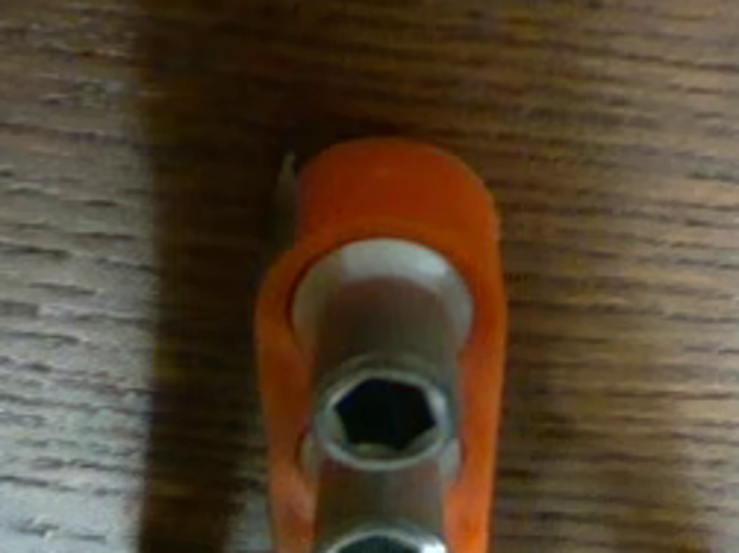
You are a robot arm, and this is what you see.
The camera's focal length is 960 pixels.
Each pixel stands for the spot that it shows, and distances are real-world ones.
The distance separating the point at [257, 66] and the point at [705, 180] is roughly 32mm.
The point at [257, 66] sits 63mm from the camera.
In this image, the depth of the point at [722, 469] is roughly 82mm.
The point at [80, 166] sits 68mm from the camera.
